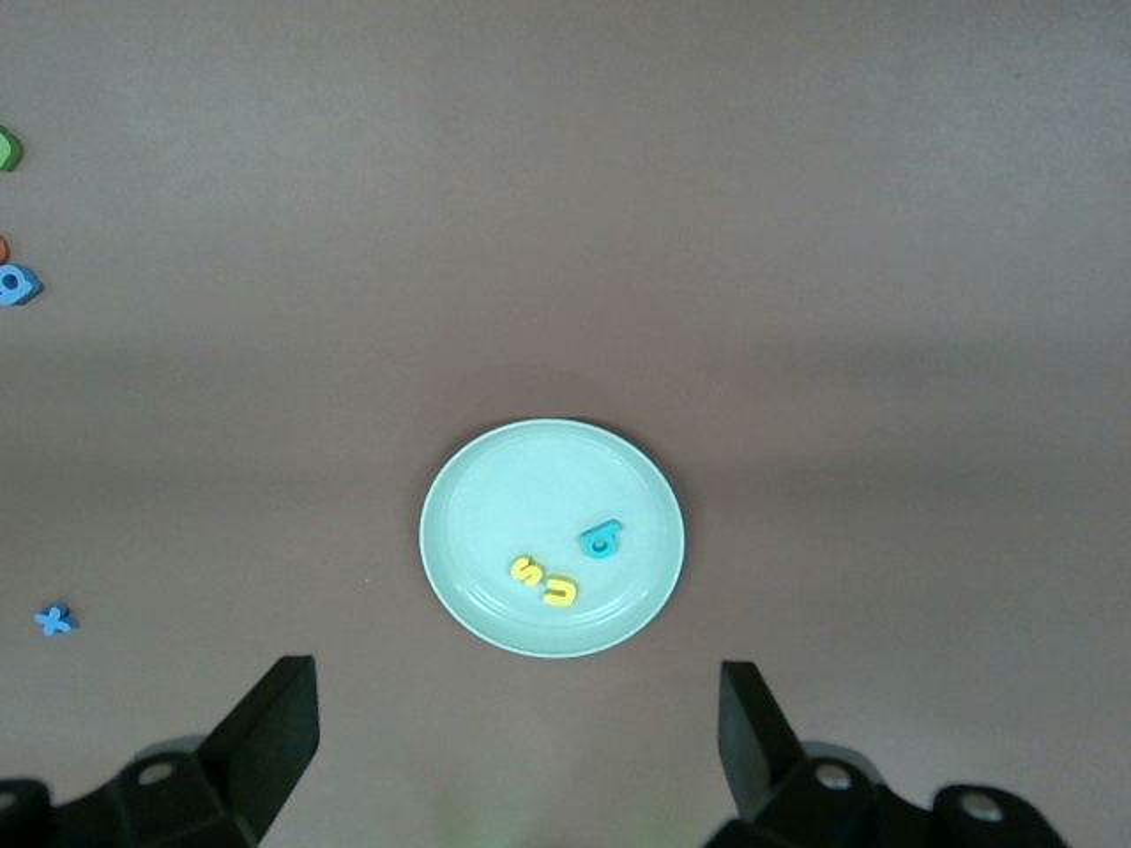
Hey, how wide's the blue plate @ (539, 587)?
0.196m
Distance of the blue plate @ (539, 587) from the lens?
0.543m
